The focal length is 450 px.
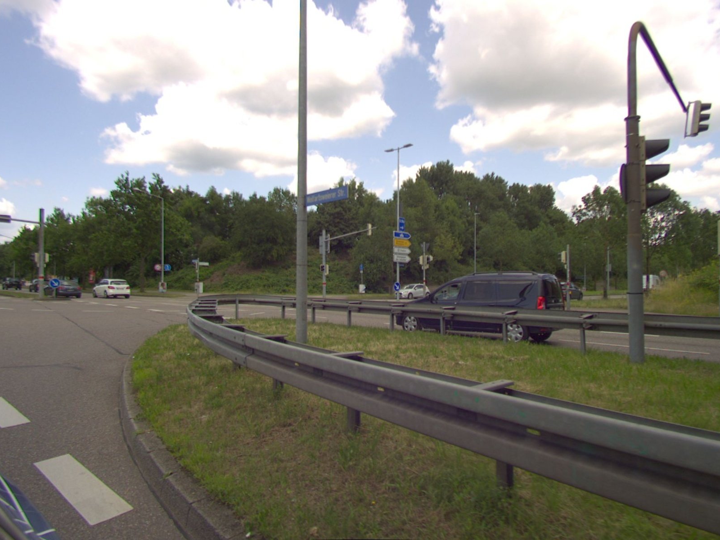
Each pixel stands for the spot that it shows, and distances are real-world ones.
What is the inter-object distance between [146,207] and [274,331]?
1682 inches

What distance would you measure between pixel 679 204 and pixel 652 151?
3595cm

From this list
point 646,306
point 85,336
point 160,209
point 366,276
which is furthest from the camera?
point 366,276

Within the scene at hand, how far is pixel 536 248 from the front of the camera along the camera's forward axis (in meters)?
67.6

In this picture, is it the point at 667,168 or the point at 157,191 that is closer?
the point at 667,168

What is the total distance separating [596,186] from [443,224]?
34.4 m

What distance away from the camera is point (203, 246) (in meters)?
60.4

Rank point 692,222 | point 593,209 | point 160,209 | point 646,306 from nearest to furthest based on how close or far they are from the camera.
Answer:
point 646,306 → point 593,209 → point 692,222 → point 160,209

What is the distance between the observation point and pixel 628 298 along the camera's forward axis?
6496mm

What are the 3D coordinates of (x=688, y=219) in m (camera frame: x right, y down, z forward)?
(27.94, -4.14, 37.77)

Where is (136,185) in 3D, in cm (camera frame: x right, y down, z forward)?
(-2392, -879, 4841)

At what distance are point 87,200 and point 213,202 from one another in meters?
16.7

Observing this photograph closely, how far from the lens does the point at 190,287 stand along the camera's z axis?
54.5 m

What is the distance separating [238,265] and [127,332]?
151 ft

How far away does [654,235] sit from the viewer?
3755cm

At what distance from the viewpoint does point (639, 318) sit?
6.94m

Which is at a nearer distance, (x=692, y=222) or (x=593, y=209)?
(x=593, y=209)

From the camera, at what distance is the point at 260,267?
5554 centimetres

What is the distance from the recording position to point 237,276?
54.2 metres

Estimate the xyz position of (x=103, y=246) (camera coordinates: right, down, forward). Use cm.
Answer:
(-2748, -244, 4856)

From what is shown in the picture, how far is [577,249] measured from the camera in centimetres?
7573

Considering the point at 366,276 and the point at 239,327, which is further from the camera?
the point at 366,276

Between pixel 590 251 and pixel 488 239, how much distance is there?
2708 centimetres
